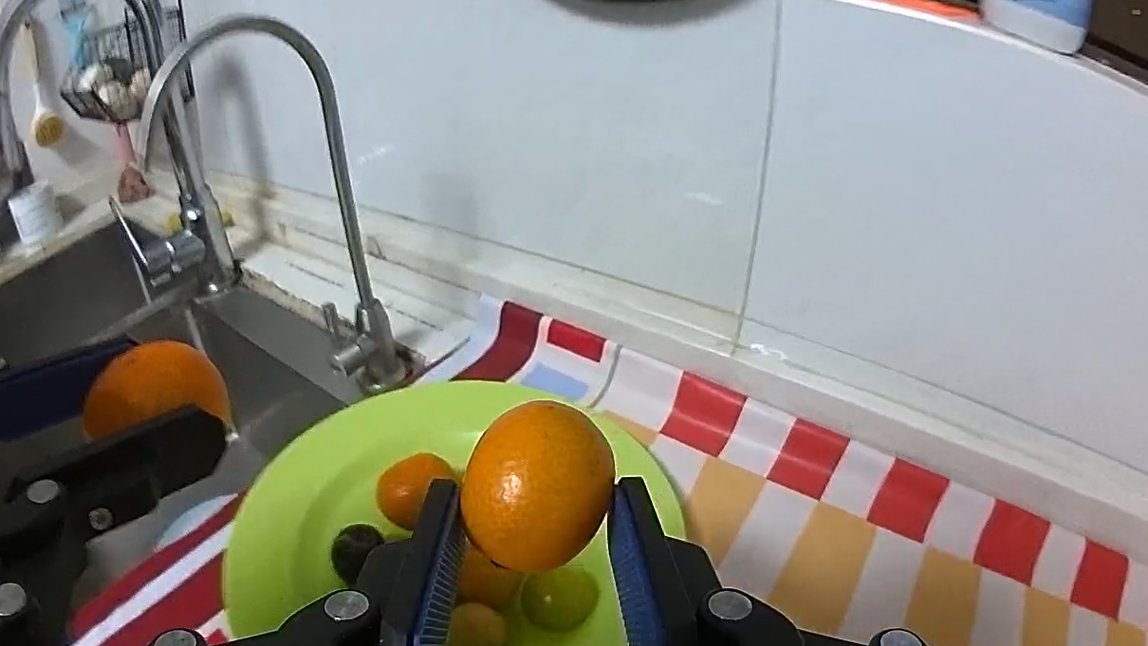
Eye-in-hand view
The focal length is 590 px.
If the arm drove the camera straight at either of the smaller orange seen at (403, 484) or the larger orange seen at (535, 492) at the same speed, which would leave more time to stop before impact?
the smaller orange
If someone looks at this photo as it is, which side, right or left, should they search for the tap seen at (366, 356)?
left
